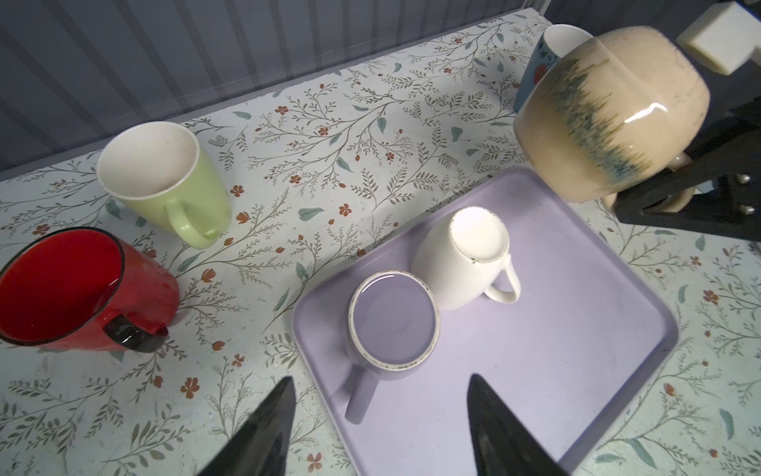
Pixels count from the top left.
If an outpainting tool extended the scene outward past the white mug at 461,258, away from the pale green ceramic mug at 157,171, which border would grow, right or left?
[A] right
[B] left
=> A
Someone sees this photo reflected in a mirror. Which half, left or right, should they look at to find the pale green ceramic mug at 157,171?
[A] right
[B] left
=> A
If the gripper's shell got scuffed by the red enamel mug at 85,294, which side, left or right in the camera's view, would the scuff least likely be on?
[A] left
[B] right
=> B
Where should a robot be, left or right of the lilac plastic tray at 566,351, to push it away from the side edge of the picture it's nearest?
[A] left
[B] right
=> B
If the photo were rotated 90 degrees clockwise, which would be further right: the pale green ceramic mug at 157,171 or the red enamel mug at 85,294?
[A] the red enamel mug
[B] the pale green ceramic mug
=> B
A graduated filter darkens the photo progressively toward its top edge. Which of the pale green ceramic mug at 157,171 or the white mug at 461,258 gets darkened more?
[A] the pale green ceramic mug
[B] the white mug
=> A
